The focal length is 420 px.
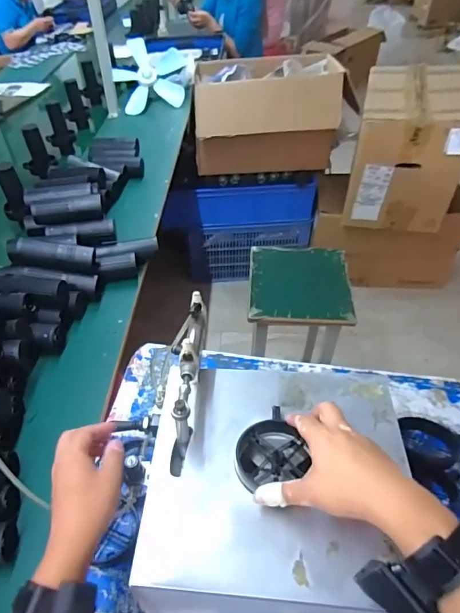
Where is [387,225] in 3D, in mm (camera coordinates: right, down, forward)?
(624, -302, 1850)

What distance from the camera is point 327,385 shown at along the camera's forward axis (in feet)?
1.89

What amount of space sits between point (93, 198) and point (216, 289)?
4.049 feet

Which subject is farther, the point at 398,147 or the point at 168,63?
the point at 168,63

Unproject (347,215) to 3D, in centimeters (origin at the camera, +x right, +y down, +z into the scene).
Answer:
(48.2, -35.5, 191.1)

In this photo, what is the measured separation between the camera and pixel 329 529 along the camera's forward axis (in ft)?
1.37

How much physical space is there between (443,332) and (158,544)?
1930mm

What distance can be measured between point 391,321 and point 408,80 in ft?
3.19

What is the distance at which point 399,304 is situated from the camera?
2085mm

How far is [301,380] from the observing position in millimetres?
584

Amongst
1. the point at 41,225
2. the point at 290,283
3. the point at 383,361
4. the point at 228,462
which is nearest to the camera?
the point at 228,462

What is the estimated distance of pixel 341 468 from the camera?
389 millimetres

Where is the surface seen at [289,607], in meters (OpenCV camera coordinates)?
(0.077, 0.382, 0.481)

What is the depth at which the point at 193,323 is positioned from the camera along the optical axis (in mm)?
593

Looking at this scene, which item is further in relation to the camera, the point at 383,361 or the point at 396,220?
the point at 383,361

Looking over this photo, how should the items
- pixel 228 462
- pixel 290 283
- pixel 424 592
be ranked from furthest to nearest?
pixel 290 283
pixel 228 462
pixel 424 592

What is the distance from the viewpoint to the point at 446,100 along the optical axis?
194.2 centimetres

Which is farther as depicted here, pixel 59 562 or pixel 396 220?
pixel 396 220

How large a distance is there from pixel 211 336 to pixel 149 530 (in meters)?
1.55

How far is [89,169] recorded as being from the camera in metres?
1.29

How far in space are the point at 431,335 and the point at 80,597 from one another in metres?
2.02

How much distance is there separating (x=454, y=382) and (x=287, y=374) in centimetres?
38.3

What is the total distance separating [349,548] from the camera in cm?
40.3
